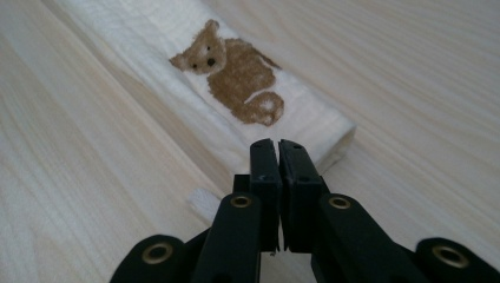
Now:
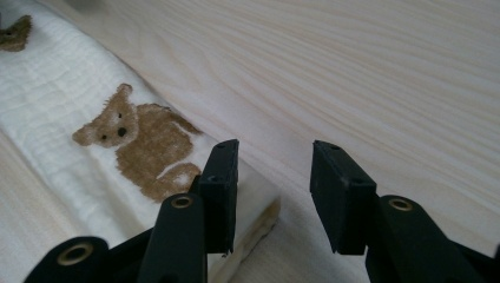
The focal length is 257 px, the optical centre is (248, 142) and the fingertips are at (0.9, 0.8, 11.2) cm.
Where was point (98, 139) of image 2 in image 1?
[190, 67]
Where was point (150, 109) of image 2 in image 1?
[236, 43]
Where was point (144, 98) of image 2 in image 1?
[230, 33]
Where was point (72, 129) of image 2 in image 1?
[167, 55]
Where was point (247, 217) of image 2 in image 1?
[323, 145]
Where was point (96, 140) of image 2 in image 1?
[188, 68]
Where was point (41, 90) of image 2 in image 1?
[137, 20]
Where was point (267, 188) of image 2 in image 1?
[340, 121]
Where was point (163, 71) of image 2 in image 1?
[238, 20]
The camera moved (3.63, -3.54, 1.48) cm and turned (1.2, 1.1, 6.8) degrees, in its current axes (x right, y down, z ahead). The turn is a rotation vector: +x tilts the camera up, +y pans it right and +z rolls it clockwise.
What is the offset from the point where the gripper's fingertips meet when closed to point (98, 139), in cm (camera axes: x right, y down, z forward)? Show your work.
Same point in image 1: (190, 67)
Lens distortion: small
Without the rotation = (190, 67) rotated by (-1.2, -1.1, -6.8) degrees = (177, 80)
Disparity in x = 177 - 98 = 79 px
Pixels from centre = 177 - 248 = -71 px
Depth = (focal length · move right - pixels from centre · move ahead) / disparity = (257 · 3.63 - (-71) · 1.48) / 79 = (932.91 - (-105.08)) / 79 = 1037.99 / 79 = 13.1 cm
Right of the camera = (x - centre x) · depth / focal length = (98 - 248) · 13.1 / 257 = -7.6 cm
Down from the camera = (y - centre y) · depth / focal length = (139 - 142) · 13.1 / 257 = -0.2 cm
From the fingertips = (right, down, depth) - fingertips = (-7.6, -0.2, 13.1) - (0.9, 0.8, 11.2) = (-8.5, -1.0, 1.9) cm
Would the fingertips close on that exact spot? no
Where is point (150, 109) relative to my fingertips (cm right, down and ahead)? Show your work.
Same point in image 1: (236, 43)
Lens distortion: small
Without the rotation = (236, 43) rotated by (-1.2, -1.1, -6.8) degrees = (220, 51)
Disparity in x = 220 - 150 = 70 px
Pixels from centre = 220 - 248 = -28 px
Depth = (focal length · move right - pixels from centre · move ahead) / disparity = (257 · 3.63 - (-28) · 1.48) / 70 = (932.91 - (-41.44)) / 70 = 974.35 / 70 = 13.9 cm
Right of the camera = (x - centre x) · depth / focal length = (150 - 248) · 13.9 / 257 = -5.3 cm
Down from the camera = (y - centre y) · depth / focal length = (109 - 142) · 13.9 / 257 = -1.8 cm
From the fingertips = (right, down, depth) - fingertips = (-5.3, -1.8, 13.9) - (0.9, 0.8, 11.2) = (-6.2, -2.6, 2.7) cm
Would the fingertips close on that exact spot? no
